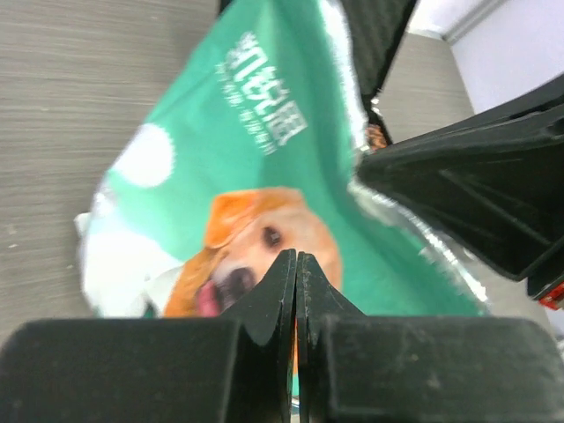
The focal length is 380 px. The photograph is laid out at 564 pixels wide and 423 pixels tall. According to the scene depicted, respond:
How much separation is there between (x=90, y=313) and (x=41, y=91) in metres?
0.265

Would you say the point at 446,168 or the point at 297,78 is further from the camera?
the point at 297,78

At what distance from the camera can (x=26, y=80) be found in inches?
17.87

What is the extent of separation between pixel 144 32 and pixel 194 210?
1.354 feet

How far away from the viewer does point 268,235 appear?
0.727 feet

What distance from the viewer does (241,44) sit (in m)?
0.201

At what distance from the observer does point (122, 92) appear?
1.639 feet

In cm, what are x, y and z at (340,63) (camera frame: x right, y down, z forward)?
(2.6, -6.6, 16.9)

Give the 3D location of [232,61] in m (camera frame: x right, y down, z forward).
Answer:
(-0.026, -0.080, 0.205)

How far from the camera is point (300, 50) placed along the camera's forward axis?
0.186 meters

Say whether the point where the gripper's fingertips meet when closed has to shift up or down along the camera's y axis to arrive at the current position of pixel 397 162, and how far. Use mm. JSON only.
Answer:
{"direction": "up", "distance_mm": 39}

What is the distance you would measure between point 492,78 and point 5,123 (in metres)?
0.904

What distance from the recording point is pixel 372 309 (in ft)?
0.624

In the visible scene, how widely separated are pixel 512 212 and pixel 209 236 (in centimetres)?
16.9

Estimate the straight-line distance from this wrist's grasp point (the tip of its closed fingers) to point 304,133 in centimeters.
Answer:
7.5

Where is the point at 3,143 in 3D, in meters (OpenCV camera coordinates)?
(-0.301, -0.074, 0.424)

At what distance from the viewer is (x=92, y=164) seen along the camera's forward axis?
456 millimetres

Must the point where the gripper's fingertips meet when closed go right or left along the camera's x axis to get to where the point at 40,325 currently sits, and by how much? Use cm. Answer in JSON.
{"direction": "left", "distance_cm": 2.6}

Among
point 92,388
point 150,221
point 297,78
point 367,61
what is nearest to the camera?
point 92,388

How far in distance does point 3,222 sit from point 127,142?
0.157 meters

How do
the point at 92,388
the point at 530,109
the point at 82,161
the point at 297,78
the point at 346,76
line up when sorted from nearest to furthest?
the point at 92,388
the point at 530,109
the point at 346,76
the point at 297,78
the point at 82,161

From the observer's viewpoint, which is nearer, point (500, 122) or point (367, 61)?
point (500, 122)

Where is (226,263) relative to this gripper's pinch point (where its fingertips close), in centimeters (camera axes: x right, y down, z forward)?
(-3.9, 1.3, 8.7)

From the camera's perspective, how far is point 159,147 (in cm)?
23.1

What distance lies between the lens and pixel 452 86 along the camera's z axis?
32.96 inches

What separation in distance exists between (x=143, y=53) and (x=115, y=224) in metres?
0.356

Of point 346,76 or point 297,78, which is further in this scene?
point 297,78
